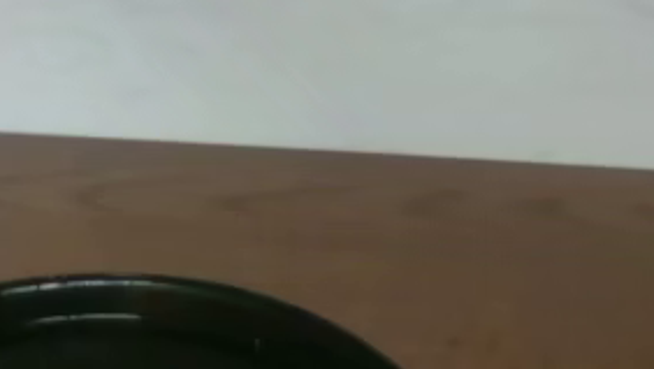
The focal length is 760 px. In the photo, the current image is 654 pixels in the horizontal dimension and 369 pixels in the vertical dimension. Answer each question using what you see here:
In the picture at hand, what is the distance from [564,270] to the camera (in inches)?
18.17

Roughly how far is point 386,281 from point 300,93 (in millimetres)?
209

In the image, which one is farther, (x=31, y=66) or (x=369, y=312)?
(x=31, y=66)

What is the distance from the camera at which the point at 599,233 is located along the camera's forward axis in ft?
1.650

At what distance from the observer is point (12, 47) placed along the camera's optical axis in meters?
0.608

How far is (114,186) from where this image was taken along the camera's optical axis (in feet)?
1.830

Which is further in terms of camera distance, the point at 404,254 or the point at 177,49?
the point at 177,49

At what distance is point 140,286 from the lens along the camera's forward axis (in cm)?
40.0

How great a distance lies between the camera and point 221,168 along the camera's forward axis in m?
0.590

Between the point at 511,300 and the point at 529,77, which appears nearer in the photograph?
the point at 511,300

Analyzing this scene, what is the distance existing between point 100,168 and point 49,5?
12.6 cm

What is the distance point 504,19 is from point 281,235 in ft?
0.762

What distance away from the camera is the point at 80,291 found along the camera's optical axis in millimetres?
397

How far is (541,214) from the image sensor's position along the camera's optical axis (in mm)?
526

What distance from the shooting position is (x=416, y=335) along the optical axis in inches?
15.76

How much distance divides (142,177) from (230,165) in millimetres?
66

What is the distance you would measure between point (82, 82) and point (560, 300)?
40.4 centimetres

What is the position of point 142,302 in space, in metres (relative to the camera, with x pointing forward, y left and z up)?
(0.397, 0.096, -0.062)

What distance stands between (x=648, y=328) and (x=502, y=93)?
23.9 centimetres

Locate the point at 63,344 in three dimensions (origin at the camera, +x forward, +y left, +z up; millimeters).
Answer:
(379, 131, -81)

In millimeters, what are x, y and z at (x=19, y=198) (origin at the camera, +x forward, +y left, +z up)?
(537, 212, -11)
